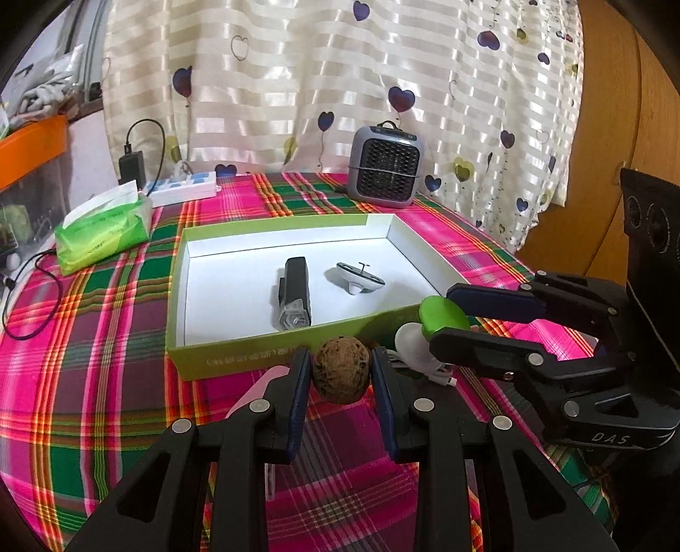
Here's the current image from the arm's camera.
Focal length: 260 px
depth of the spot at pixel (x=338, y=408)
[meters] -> 0.151
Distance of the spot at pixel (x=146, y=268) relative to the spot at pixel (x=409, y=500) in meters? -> 0.298
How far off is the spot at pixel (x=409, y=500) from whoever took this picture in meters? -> 0.107
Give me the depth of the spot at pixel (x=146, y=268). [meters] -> 0.217
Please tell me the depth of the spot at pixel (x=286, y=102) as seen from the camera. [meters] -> 0.404
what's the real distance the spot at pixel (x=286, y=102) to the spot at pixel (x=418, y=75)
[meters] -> 0.304
